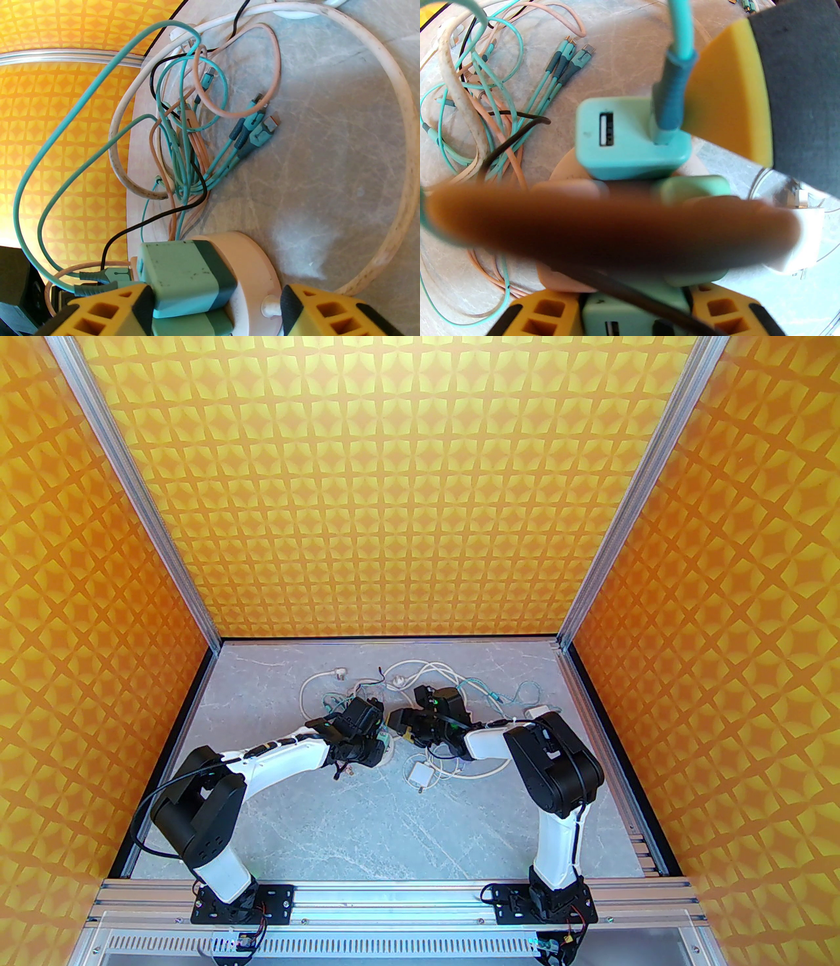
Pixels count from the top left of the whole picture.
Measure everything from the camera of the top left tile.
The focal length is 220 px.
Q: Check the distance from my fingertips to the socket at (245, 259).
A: approx 1.3 inches
